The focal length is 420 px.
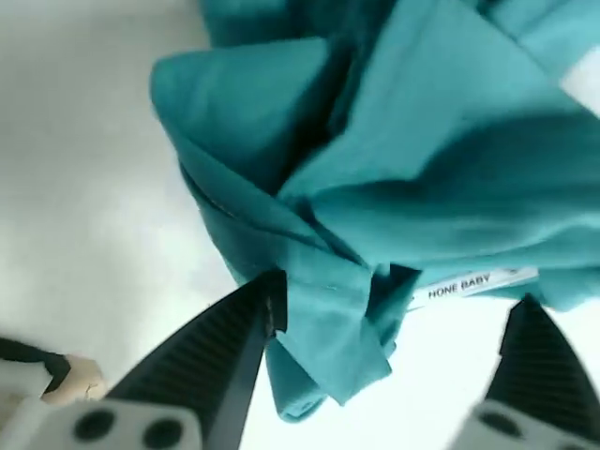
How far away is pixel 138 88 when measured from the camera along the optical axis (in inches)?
6.16

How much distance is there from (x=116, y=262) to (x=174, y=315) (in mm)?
34

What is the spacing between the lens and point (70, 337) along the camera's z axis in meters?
0.18

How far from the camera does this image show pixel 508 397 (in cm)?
8.1

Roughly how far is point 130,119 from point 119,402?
0.370ft

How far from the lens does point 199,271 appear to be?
0.599 ft

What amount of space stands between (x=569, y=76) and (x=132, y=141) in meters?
0.18

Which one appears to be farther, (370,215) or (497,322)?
(497,322)

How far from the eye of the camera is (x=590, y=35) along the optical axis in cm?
15.5

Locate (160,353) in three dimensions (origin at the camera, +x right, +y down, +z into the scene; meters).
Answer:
(-0.029, 0.030, 0.094)

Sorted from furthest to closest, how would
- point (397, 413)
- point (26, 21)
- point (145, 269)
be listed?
point (397, 413)
point (145, 269)
point (26, 21)

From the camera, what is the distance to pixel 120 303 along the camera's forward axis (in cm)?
18.3

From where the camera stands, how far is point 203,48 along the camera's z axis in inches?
6.13

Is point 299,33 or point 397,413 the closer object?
point 299,33

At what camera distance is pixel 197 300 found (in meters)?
0.19

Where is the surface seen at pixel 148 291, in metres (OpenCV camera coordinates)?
(-0.063, 0.031, 0.183)

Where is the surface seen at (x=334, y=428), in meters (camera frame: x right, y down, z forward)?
(0.020, 0.108, 0.219)

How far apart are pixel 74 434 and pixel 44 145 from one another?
12.3 centimetres

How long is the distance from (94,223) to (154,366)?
0.10m

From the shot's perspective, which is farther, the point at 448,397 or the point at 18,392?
the point at 448,397

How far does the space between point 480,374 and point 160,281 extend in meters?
0.17

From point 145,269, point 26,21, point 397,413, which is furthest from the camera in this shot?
point 397,413

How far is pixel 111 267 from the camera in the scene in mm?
177
